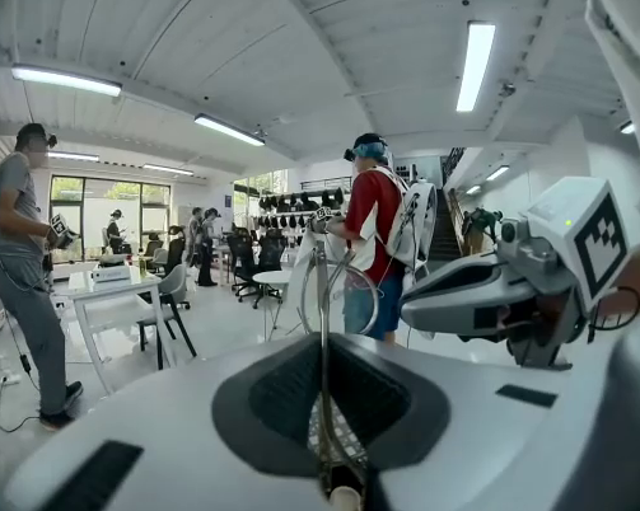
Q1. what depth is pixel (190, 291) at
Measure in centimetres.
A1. About 311.7 cm

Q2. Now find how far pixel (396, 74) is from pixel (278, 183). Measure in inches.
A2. About 149.8 in

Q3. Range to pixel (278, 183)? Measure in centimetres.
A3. About 476.4 cm

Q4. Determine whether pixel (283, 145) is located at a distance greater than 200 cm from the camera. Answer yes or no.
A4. Yes

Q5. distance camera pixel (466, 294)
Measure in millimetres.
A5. About 120 mm

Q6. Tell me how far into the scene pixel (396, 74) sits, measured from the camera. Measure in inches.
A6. About 59.6 in

